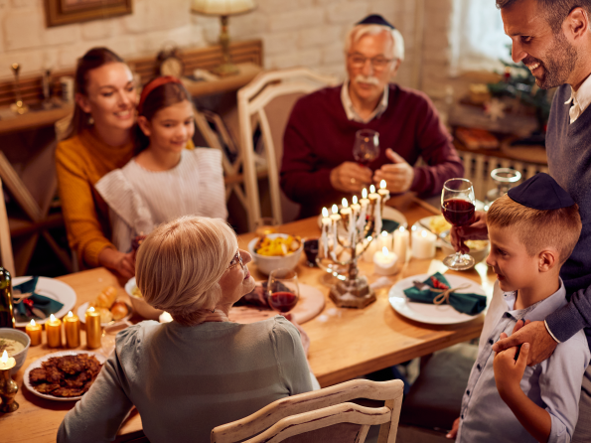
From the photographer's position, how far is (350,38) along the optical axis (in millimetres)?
2752

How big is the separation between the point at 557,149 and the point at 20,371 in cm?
148

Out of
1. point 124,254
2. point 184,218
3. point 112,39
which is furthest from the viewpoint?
point 112,39

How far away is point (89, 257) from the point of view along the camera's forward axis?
2.41 metres

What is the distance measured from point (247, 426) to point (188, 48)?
3.01 metres

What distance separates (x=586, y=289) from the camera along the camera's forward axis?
1476 millimetres

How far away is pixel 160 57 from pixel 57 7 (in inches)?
21.8

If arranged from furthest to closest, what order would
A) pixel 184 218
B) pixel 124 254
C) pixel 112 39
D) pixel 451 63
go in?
1. pixel 451 63
2. pixel 112 39
3. pixel 124 254
4. pixel 184 218

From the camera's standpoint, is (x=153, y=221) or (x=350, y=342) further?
(x=153, y=221)

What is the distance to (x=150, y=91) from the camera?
98.4 inches

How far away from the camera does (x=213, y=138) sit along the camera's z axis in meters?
3.73

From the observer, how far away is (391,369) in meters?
2.60

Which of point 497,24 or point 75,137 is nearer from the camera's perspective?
point 75,137

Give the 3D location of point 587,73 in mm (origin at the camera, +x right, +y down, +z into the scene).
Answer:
(656, -334, 1469)

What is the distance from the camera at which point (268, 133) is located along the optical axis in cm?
307

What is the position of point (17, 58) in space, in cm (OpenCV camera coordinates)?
(-137, -80, 337)

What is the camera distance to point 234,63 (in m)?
3.93

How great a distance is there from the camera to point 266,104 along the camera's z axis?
10.1 ft

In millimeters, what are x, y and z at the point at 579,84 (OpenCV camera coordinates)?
(650, -313, 1499)

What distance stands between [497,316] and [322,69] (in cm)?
284

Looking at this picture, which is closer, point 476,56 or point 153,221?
point 153,221

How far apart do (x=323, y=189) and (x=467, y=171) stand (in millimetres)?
1650

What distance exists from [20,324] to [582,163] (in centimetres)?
157
